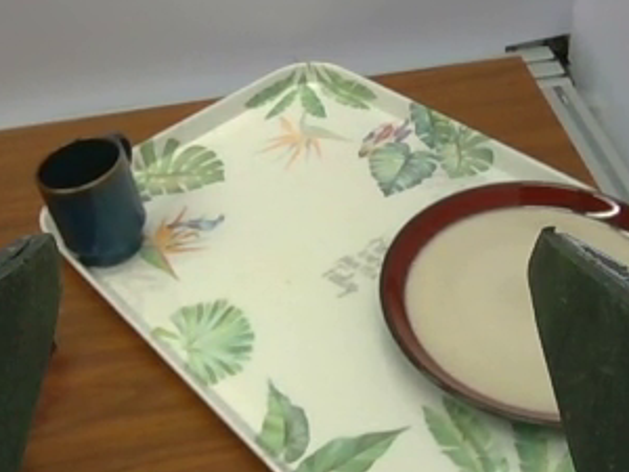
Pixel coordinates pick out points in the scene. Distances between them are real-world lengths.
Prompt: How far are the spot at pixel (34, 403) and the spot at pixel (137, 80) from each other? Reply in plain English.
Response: They're about 684 millimeters apart.

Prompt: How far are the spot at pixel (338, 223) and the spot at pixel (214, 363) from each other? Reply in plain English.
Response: They're about 148 millimeters apart.

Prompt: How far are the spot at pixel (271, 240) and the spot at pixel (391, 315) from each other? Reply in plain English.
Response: They're about 134 millimeters apart.

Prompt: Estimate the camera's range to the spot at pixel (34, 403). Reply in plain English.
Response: The spot at pixel (34, 403) sits about 139 millimeters away.

